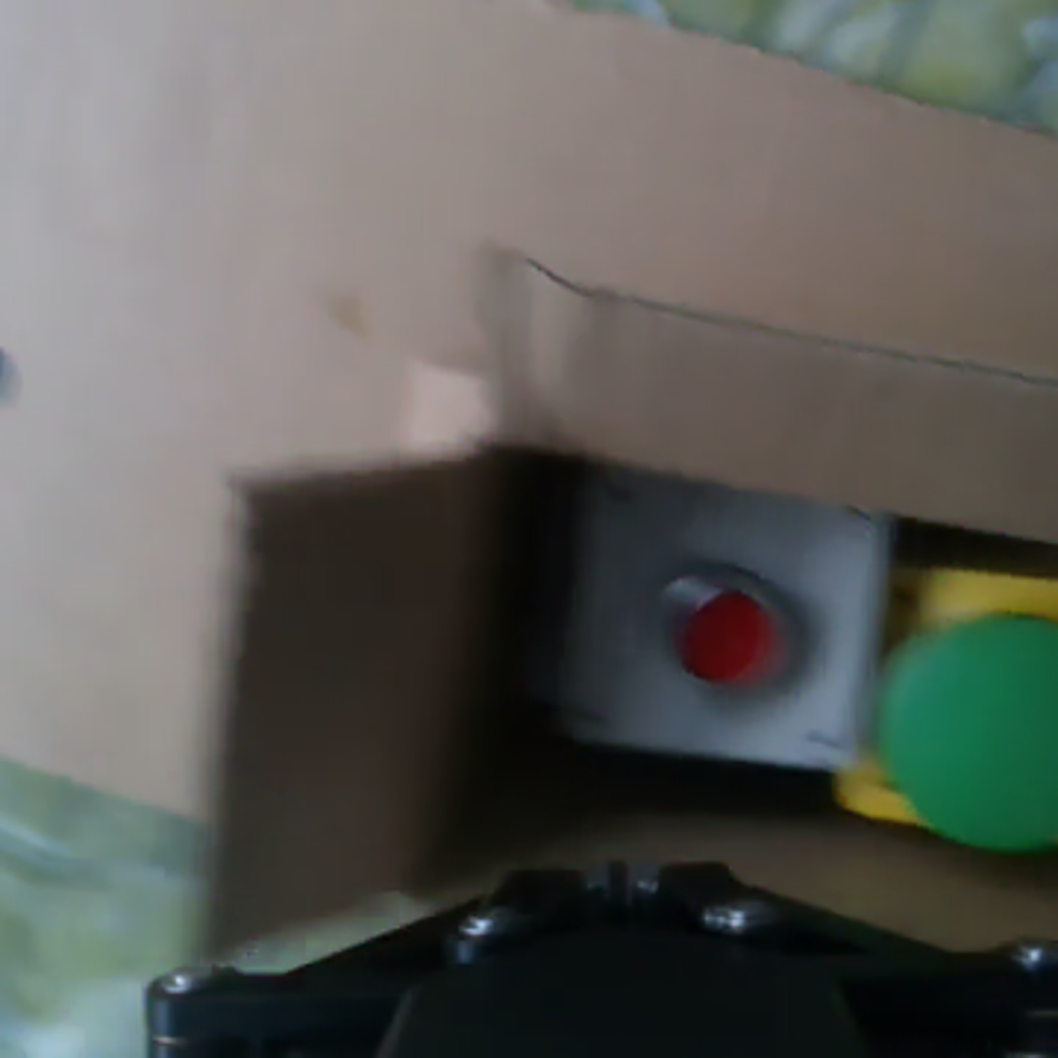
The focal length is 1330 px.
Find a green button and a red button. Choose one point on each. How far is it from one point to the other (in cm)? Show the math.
Green button: at (1003, 709), depth ≈ 30.9 cm
Red button: at (730, 636), depth ≈ 30.1 cm
Offset across the image ≈ 6.6 cm
Depth offset = 30.9 − 30.1 = 0.8 cm
Distance = √(offset across the image² + depth offset²) = √(6.6² + 0.8²) = 6.6 cm
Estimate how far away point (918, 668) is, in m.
0.312
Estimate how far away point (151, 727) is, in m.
0.434
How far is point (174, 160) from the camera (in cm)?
39.2
